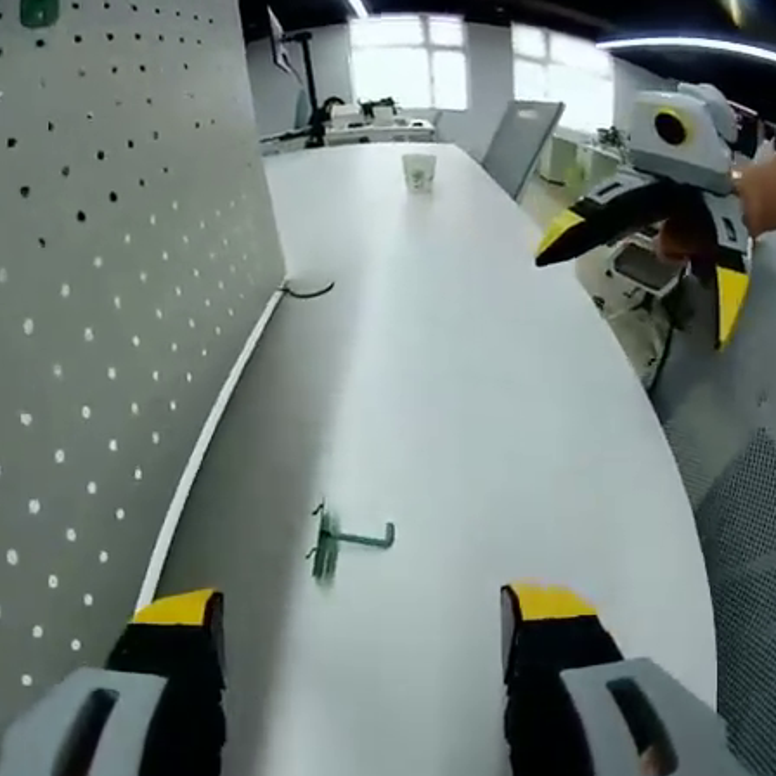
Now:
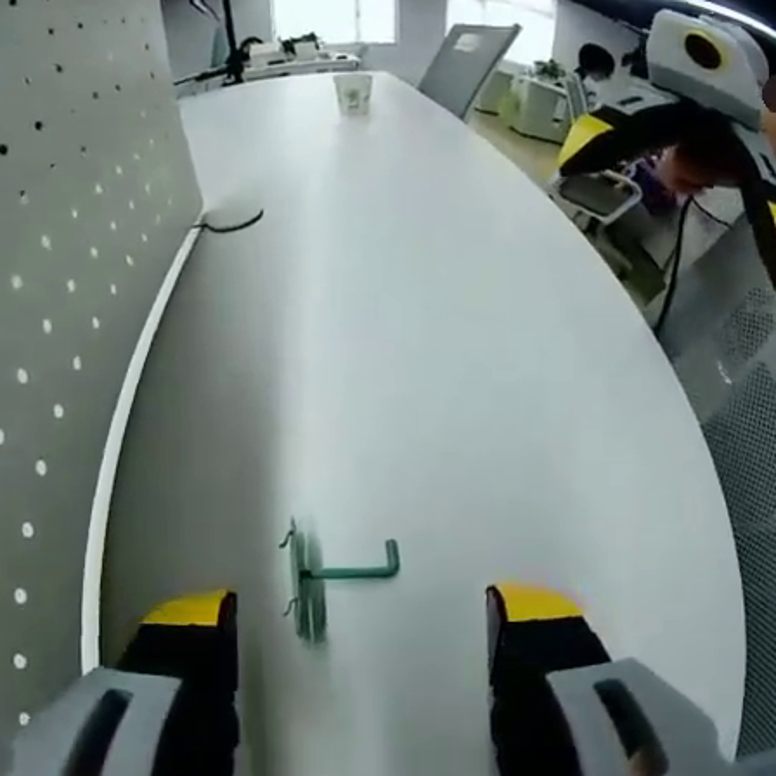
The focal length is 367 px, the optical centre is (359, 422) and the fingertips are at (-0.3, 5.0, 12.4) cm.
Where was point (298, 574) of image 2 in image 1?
[321, 533]
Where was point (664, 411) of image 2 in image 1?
[650, 458]
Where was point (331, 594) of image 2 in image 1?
[342, 552]
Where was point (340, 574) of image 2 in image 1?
[351, 538]
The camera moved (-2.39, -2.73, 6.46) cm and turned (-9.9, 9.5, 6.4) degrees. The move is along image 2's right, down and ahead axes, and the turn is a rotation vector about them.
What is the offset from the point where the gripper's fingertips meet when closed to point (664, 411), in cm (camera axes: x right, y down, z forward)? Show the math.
Match in image 1: (650, 458)
Lens distortion: too large to triangulate
Depth by eye ~ 17.3 cm
Right of the camera ~ 19.4 cm
Down from the camera ~ -0.7 cm
Offset = (right, down, depth) - fingertips = (19.4, -0.7, 17.3) - (-0.3, 5.0, 12.4) = (19.7, -5.7, 4.9) cm
Would the fingertips close on that exact spot? no
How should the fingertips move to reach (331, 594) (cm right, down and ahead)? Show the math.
Match in image 1: (342, 552)
Lens distortion: small
Corrected for the turn = (342, 552) rotated by (9.9, -9.5, -6.4) degrees = (293, 490)
Disparity in y = 490 - 594 = -104 px
Pixels from centre = 490 - 422 = 68 px
Depth = (focal length * move down - pixels from centre * move ahead) / disparity = (367 * (-2.73) - 68 * 6.46) / (-104) = (-1001.91 - 439.28) / (-104) = -1441.19 / (-104) = 13.9 cm
Right of the camera ~ -1.1 cm
Down from the camera ~ 7.1 cm
Offset = (right, down, depth) - fingertips = (-1.1, 7.1, 13.9) - (-0.3, 5.0, 12.4) = (-0.8, 2.1, 1.5) cm
Would the fingertips close on that exact spot? no
